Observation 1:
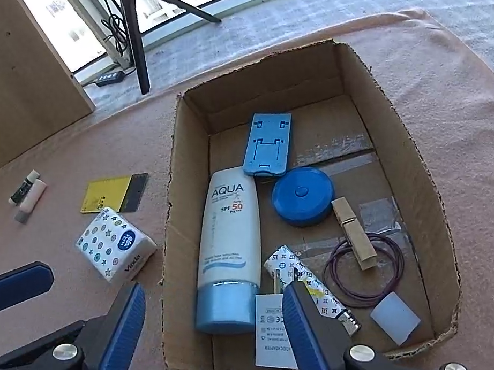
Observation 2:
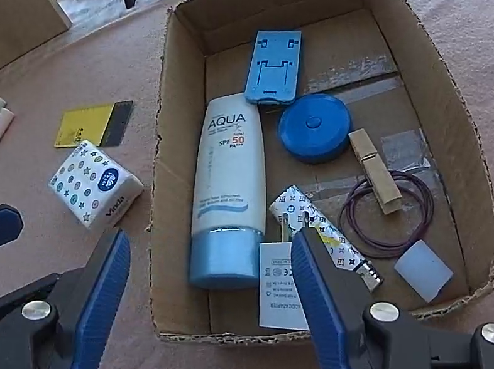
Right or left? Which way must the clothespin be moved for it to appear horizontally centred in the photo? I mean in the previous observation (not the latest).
left
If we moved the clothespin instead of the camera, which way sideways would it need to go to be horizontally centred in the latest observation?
left
